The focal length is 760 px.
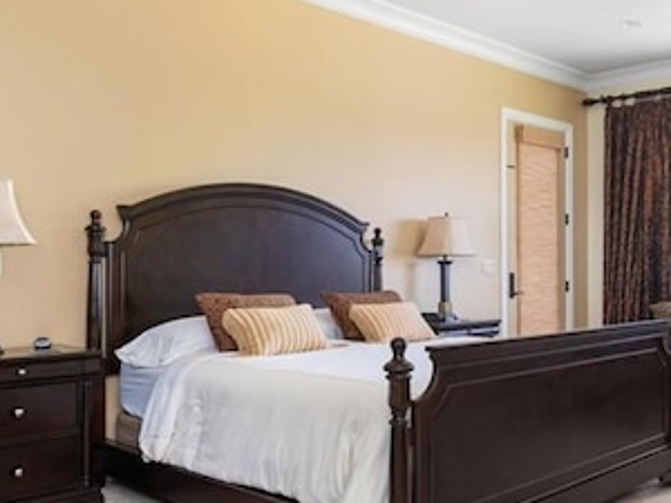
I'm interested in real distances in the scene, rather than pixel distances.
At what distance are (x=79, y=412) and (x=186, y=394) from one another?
0.51 m

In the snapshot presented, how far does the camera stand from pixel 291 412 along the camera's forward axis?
2.91 meters

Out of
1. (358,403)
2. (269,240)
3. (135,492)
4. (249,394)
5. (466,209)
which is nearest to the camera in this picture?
(358,403)

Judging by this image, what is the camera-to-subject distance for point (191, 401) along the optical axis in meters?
3.51

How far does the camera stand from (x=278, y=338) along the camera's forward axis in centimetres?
378

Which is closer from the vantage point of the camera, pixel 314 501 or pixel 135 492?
pixel 314 501

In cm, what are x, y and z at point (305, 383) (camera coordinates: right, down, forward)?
(-10, 51, 296)

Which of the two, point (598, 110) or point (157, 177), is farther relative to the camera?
point (598, 110)

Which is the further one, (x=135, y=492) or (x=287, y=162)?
(x=287, y=162)

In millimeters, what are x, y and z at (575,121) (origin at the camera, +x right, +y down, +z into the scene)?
(2354, -1275, 7158)

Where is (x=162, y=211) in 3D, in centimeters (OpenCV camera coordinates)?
(-91, -22, 433)

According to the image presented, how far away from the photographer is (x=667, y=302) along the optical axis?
616 cm

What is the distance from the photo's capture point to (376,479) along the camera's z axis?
2486 millimetres

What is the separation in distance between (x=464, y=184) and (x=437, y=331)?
1.55 metres

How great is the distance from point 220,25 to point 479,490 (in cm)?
320

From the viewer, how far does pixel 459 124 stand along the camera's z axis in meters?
6.08

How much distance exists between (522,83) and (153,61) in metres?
3.48

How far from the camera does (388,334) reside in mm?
4311

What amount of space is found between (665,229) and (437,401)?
475 cm

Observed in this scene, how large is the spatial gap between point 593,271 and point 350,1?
3.63 metres

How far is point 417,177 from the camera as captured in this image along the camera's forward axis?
577 centimetres

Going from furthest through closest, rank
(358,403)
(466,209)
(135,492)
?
(466,209), (135,492), (358,403)

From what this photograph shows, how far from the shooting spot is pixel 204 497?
328 cm
